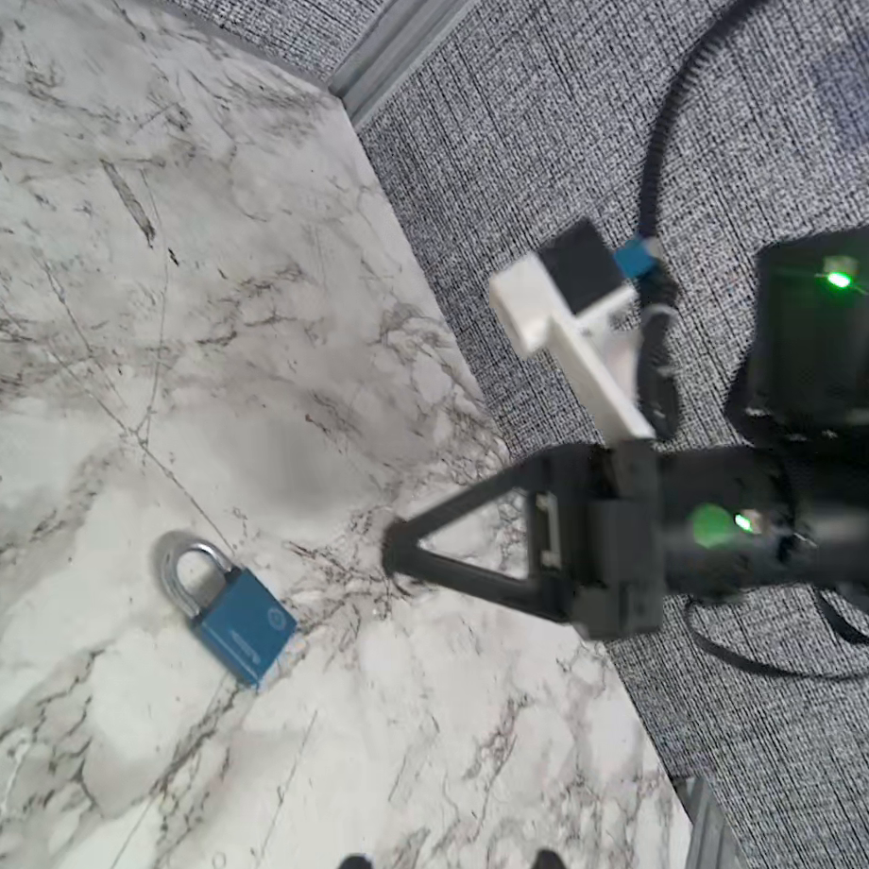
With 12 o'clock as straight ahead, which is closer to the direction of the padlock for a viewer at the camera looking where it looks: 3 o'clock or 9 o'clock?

9 o'clock

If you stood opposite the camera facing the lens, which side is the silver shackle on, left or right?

Right

